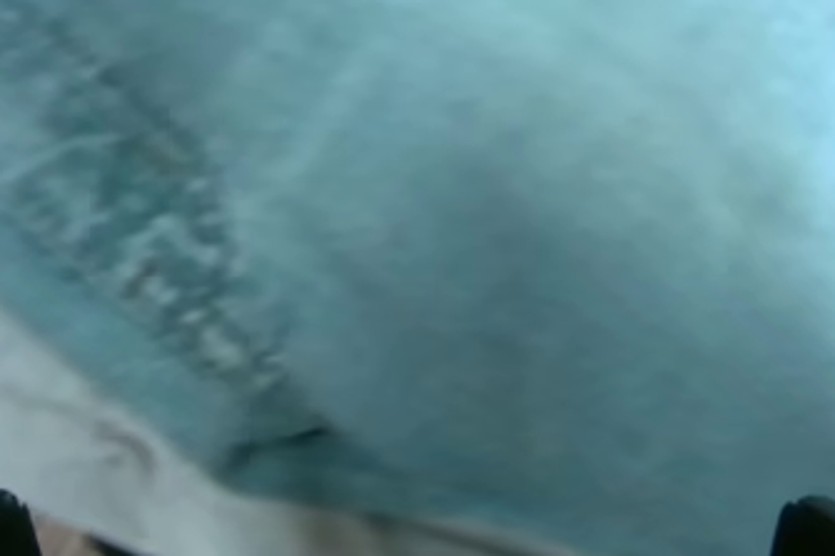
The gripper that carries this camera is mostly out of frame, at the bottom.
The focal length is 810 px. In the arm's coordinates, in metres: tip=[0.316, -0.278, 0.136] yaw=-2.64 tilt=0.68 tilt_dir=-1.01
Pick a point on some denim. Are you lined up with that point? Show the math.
Denim: at (567, 155)
Spot straight below the gripper: (420, 498)
Offset right in the image ≈ 0.033 m
Offset up in the image ≈ 0.075 m
Image right, in the arm's axes = (cos(yaw), sin(yaw)) = (cos(-2.64), sin(-2.64)) = (-0.877, -0.481)
Image up, in the arm's axes = (-sin(yaw), cos(yaw)) = (0.481, -0.877)
Move = offset right × image right + offset up × image up = 0.033 × (-0.877, -0.481) + 0.075 × (0.481, -0.877) = (0.007, -0.082) m
Goal = tip + move = (0.316, -0.278) + (0.007, -0.082) = (0.323, -0.360) m
Distance to move = √(0.007² + (-0.082)²) = 0.082 m
Lined up (within 0.02 m)? 0.082 ≥ 0.02, so no
